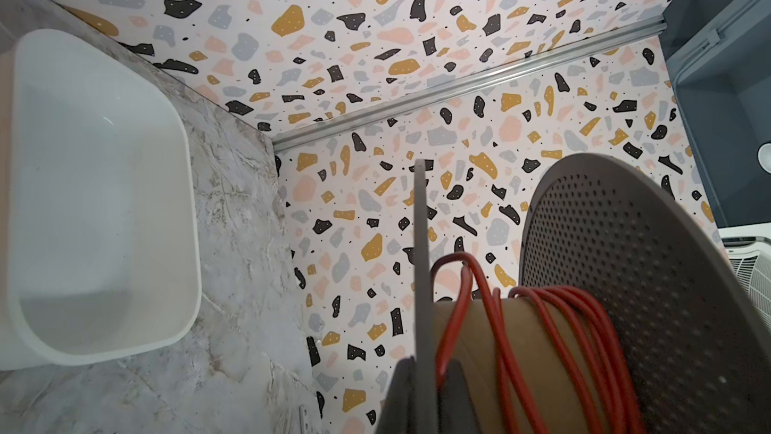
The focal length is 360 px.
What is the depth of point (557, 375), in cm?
10.6
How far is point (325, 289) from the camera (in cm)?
79.9
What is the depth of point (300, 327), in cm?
70.3
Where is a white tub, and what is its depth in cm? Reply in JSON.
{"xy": [94, 197], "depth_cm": 34.6}
